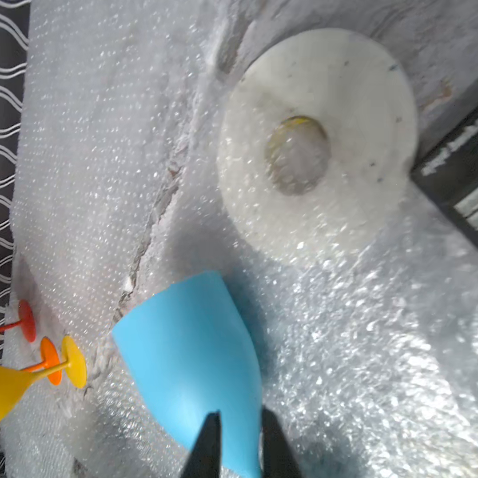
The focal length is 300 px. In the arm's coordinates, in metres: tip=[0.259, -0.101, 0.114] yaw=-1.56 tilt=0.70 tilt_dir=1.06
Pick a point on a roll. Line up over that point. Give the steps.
Roll: at (320, 137)
Spot straight below the gripper: (353, 332)
Gap right in the image ~ -0.021 m
Gap up in the image ~ 0.105 m
Image right, in the arm's axes = (cos(yaw), sin(yaw)) = (cos(-1.56), sin(-1.56)) = (0.011, -1.000)
Image up, in the arm's axes = (-sin(yaw), cos(yaw)) = (1.000, 0.011)
Move = gap right * image right + gap up * image up = -0.021 * (0.011, -1.000) + 0.105 * (1.000, 0.011) = (0.105, 0.022) m
Goal = tip + move = (0.259, -0.101) + (0.105, 0.022) = (0.364, -0.079) m
Length of the move = sqrt(0.105**2 + 0.022**2) = 0.107 m
Lined up to begin with (within 0.02 m)? 0.107 >= 0.02, so no
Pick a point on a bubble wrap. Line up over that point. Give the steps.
Bubble wrap: at (453, 424)
Spot straight below the gripper: (353, 332)
Gap right in the image ~ 0.052 m
Gap up in the image ~ -0.036 m
Image right, in the arm's axes = (cos(yaw), sin(yaw)) = (cos(-1.56), sin(-1.56)) = (0.011, -1.000)
Image up, in the arm's axes = (-sin(yaw), cos(yaw)) = (1.000, 0.011)
Move = gap right * image right + gap up * image up = 0.052 * (0.011, -1.000) + (-0.036) * (1.000, 0.011) = (-0.035, -0.052) m
Goal = tip + move = (0.259, -0.101) + (-0.035, -0.052) = (0.224, -0.153) m
Length of the move = sqrt((-0.035)**2 + (-0.052)**2) = 0.063 m
Lined up to begin with (within 0.02 m)? 0.063 >= 0.02, so no
